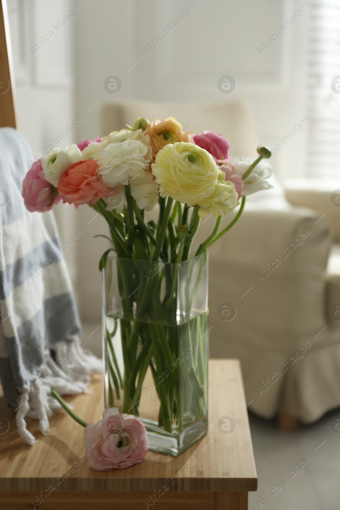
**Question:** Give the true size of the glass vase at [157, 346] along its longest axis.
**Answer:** ~211 mm

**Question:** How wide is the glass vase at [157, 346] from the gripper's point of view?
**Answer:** ~114 mm

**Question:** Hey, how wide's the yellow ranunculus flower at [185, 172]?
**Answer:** ~64 mm

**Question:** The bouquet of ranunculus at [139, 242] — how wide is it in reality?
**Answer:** ~257 mm

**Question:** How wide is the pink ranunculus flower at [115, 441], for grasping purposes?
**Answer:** ~64 mm

